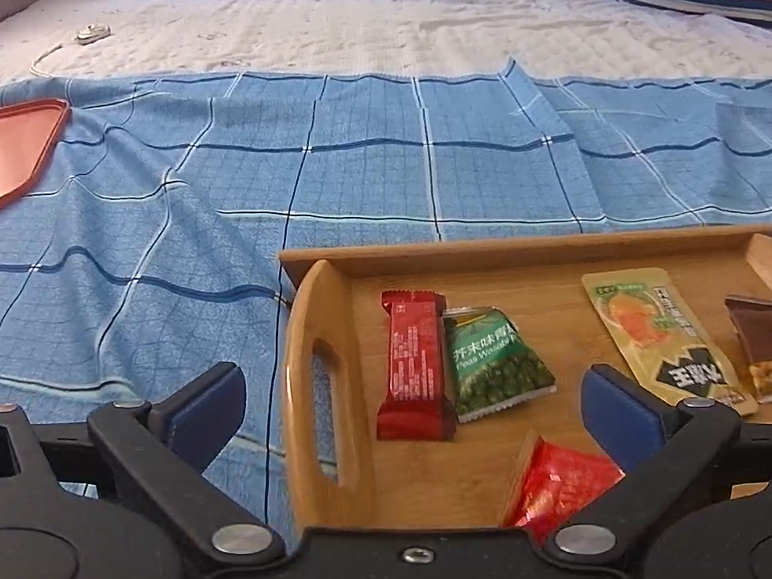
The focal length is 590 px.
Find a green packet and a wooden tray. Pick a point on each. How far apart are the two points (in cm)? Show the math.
Green packet: pixel (497, 369), depth ~ 27.5 cm
Wooden tray: pixel (401, 486), depth ~ 23.8 cm
Gap across the image ~ 6.3 cm
Depth gap = 27.5 - 23.8 = 3.7 cm
Total distance = sqrt(gap across the image**2 + depth gap**2) = sqrt(6.3**2 + 3.7**2) = 7.3 cm
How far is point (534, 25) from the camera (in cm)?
94.4
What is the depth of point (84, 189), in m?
0.421
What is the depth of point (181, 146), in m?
0.501
